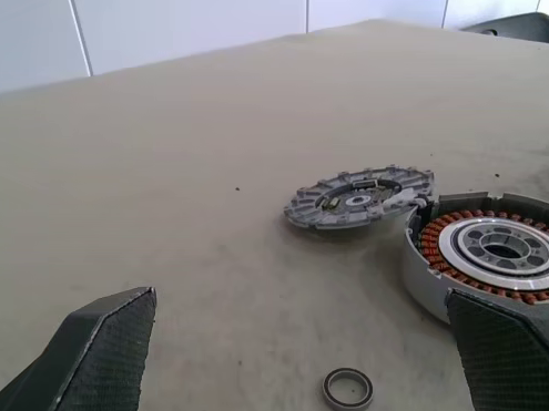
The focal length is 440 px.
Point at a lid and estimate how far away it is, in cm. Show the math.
Pixel: (354, 198)
Edge pixels: (286, 208), (433, 187)
Span in the image = √((433 - 286)² + (208 - 187)²) = 148 px
True span ≈ 8.4 cm
Depth = focal length × true span / span in the image = 440 × 8.4 / 148 = 25.0 cm
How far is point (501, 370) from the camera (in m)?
0.080
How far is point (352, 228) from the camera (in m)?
0.257
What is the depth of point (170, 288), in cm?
22.5
